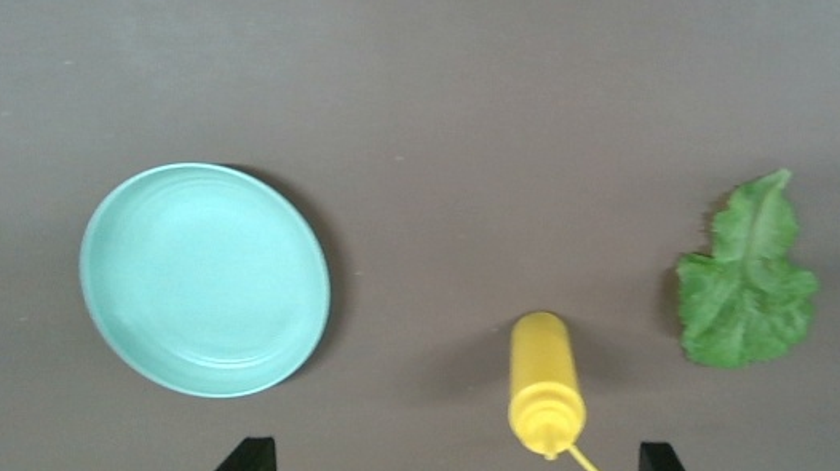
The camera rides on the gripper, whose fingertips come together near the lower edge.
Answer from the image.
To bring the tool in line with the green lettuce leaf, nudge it right.
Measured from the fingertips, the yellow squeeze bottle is 22cm away.
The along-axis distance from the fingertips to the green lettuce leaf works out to 34cm.
